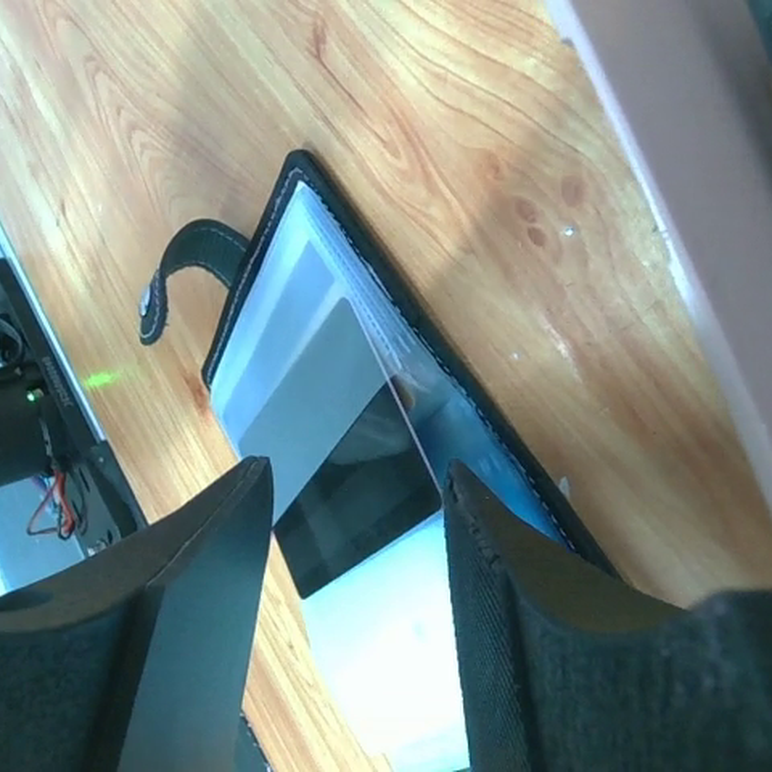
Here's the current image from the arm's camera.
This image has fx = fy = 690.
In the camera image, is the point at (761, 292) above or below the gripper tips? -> above
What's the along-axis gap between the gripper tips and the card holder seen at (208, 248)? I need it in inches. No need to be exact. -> 4
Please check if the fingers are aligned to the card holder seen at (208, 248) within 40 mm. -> no
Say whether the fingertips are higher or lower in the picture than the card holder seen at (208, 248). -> lower
